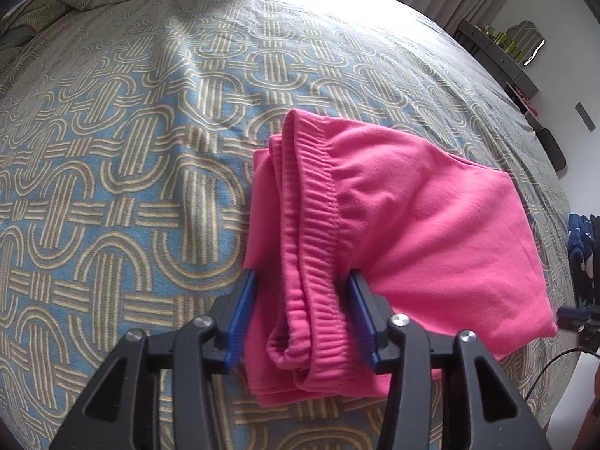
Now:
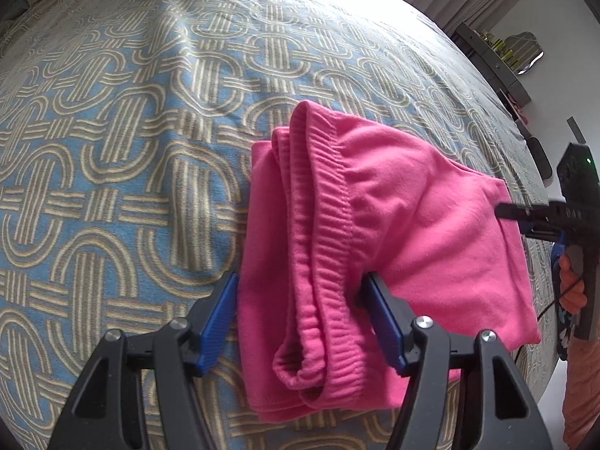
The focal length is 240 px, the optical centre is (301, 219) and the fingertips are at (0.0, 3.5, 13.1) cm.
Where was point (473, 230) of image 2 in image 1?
[473, 221]
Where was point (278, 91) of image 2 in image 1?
[277, 103]
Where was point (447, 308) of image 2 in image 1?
[445, 298]
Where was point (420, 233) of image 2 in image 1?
[415, 226]
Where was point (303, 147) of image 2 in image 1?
[292, 151]
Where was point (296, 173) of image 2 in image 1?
[287, 174]
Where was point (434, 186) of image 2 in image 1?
[431, 181]
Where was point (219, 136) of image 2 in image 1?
[224, 147]
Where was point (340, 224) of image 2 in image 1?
[326, 217]
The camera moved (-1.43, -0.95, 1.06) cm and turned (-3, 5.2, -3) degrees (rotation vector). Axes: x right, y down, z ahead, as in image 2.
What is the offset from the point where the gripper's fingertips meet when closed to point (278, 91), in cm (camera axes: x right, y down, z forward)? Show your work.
Same point in image 1: (277, 103)
Lens distortion: significant, but it mostly cancels in the depth
With the camera's turn undone = (277, 103) rotated by (3, -5.2, 3) degrees = (260, 84)
Parallax in x = 260 - 278 = -18 px
Pixels from centre = 260 - 301 = -41 px
Depth = (focal length · move right - pixels from centre · move ahead) / parallax = (240 · (-1.43) - (-41) · 1.06) / (-18) = (-343.2 - (-43.46)) / (-18) = -299.74 / (-18) = 16.7 cm
Right of the camera ≈ -1.8 cm
Down from the camera ≈ -9.9 cm
Offset = (right, down, depth) - fingertips = (-1.8, -9.9, 16.7) - (0.0, 3.5, 13.1) = (-1.8, -13.4, 3.6) cm
Between the fingers? no
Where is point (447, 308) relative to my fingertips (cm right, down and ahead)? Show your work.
Same point in image 1: (445, 298)
Lens distortion: too large to triangulate
Depth ≈ 12.1 cm
Right of the camera ≈ 9.1 cm
Down from the camera ≈ 5.5 cm
Offset = (right, down, depth) - fingertips = (9.1, 5.5, 12.1) - (0.0, 3.5, 13.1) = (9.1, 2.0, -1.0) cm
Between the fingers? no
